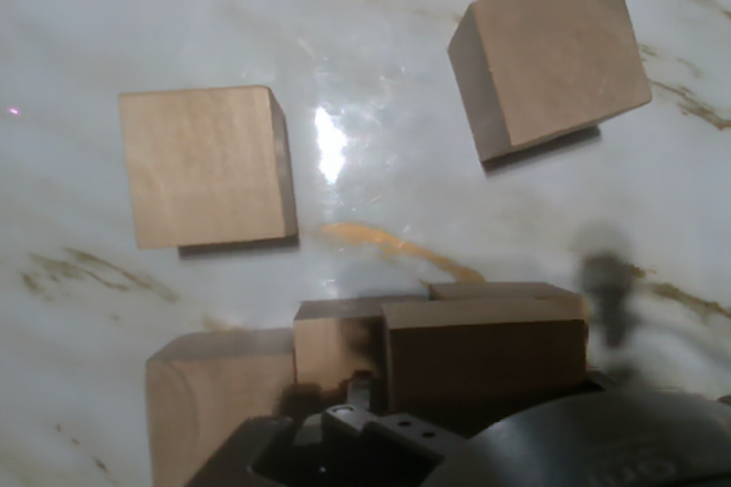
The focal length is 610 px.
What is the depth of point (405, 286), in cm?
30.3
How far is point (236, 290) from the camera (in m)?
0.300
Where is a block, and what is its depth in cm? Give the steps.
Location: (206, 148)
Endpoints: (199, 89), (216, 244)
Apparent size = √((216 − 199)² + (244 − 89)²) = 156 px
Physical size ≈ 6.0 cm
Distance from the camera = focal length × physical size / apparent size = 610 × 6.0 / 156 = 23.5 cm
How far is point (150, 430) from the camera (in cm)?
24.1
